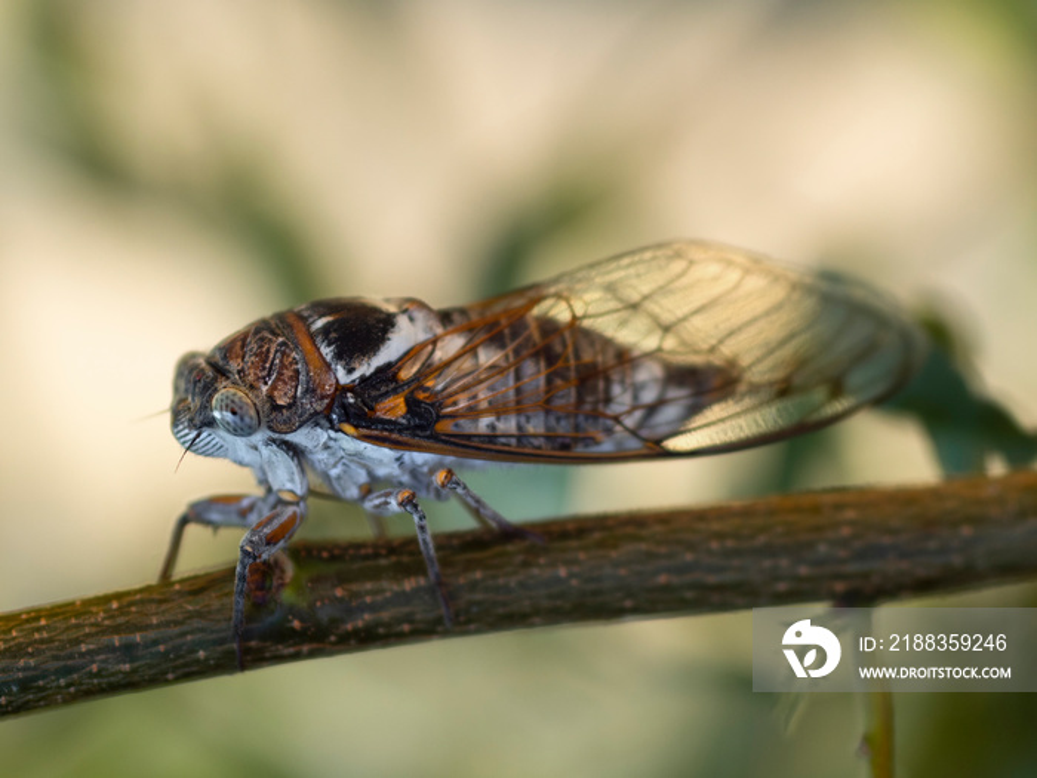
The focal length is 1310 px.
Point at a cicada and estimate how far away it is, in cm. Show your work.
Pixel: (523, 384)
Edges: (185, 443), (902, 319)
Size in pixels = sqrt((902 - 185)^2 + (443 - 319)^2) = 728 px
True size: about 4.0 cm
Distance = focal length * true size / size in pixels = 1310 * 4.0 / 728 = 7.2 cm
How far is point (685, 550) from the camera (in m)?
0.06
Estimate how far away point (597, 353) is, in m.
0.07
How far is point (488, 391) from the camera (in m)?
0.07
